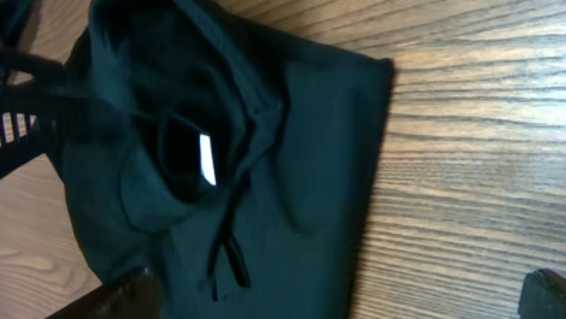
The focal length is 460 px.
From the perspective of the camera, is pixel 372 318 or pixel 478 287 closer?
pixel 478 287

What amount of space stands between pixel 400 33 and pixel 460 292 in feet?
0.42

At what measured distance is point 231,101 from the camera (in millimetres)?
240

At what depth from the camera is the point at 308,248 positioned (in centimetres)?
24.3

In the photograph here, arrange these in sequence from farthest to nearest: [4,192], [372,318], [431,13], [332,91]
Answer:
[4,192] > [372,318] > [332,91] > [431,13]

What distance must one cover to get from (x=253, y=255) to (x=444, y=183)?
11.9 centimetres

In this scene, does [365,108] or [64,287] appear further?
[64,287]

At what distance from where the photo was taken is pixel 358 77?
0.22 metres

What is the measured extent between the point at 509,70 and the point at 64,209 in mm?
434

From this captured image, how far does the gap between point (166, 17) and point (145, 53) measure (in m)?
0.02

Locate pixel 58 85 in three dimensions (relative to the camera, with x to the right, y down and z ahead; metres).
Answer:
(-0.115, -0.039, 0.250)

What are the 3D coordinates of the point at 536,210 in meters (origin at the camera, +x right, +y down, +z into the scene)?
(0.107, 0.022, 0.184)

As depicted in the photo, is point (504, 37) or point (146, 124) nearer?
point (504, 37)

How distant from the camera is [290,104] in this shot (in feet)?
0.80

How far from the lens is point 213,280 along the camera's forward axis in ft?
0.97

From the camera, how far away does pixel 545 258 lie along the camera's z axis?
0.18 meters

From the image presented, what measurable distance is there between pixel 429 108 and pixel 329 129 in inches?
1.95

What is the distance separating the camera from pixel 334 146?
0.747 ft

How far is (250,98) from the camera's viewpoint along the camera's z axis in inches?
9.17

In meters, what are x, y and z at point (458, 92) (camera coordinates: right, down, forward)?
(0.081, -0.030, 0.201)

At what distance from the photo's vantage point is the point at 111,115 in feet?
0.75

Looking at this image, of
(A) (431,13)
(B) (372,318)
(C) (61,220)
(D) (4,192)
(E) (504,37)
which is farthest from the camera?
(D) (4,192)

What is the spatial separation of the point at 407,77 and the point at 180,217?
0.16 meters
